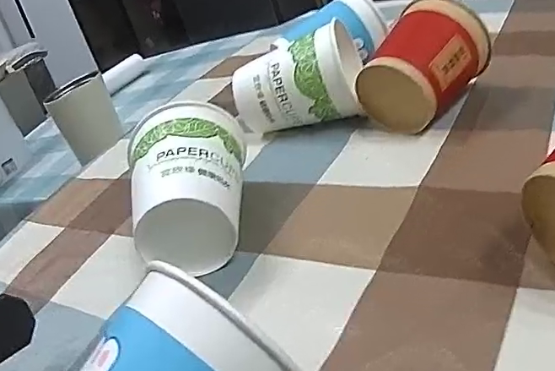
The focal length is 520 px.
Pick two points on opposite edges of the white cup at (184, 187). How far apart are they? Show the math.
Physical size ≈ 5.9 cm
Edge pixels: (131, 183), (242, 192)
Size in the image = √((242 - 131)² + (192 - 183)²) = 111 px
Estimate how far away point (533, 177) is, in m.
0.18
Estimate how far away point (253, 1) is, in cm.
189.5
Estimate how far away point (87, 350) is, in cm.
24.4
